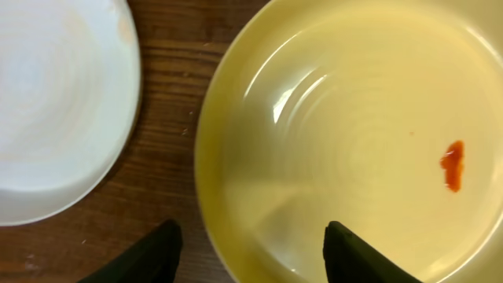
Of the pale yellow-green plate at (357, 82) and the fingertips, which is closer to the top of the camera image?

The pale yellow-green plate at (357, 82).

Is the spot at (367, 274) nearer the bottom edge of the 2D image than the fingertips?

Yes.

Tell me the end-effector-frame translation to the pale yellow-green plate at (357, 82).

Right by 5.8 cm, up by 4.0 cm and forward by 6.9 cm.

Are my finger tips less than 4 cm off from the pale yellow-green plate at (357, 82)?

No.

